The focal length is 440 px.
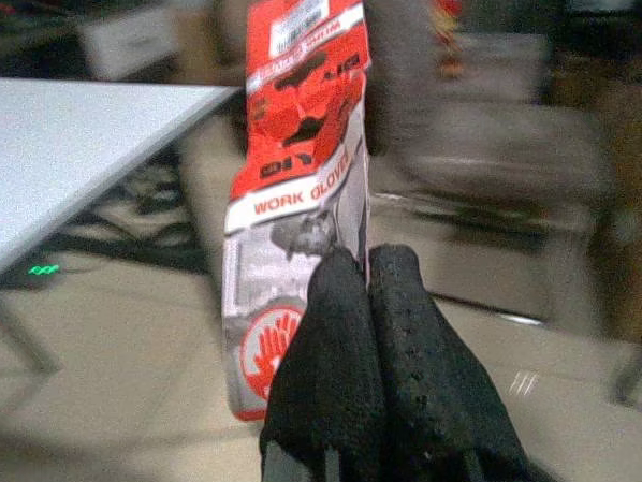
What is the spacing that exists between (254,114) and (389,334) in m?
0.10

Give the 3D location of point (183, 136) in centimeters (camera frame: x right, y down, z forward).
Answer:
(-15.7, -11.9, 50.0)

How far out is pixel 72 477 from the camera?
2.899 feet

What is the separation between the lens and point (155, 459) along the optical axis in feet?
2.95

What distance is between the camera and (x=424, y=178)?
0.98m

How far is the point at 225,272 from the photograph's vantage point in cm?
12.1

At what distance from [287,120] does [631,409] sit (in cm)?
110.8

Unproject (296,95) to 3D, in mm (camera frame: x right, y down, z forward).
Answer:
(-7, -45, 133)

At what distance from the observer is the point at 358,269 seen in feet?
0.29

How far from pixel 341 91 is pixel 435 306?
2.67 inches

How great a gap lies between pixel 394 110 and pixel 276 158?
2.823 ft

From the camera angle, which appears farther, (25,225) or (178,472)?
(178,472)

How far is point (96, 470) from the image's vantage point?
89.1 centimetres

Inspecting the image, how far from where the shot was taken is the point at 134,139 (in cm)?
45.6

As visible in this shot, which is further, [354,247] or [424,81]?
[424,81]

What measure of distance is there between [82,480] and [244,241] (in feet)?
3.31

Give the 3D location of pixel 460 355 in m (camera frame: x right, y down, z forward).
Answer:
(0.021, 0.018, 0.066)

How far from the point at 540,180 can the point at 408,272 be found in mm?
931

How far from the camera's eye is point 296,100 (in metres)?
0.13

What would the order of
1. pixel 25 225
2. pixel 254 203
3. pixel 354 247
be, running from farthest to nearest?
pixel 25 225
pixel 254 203
pixel 354 247

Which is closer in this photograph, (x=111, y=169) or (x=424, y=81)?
(x=111, y=169)

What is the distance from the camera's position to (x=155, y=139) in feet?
1.51

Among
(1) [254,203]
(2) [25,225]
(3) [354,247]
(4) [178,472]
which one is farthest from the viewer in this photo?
(4) [178,472]
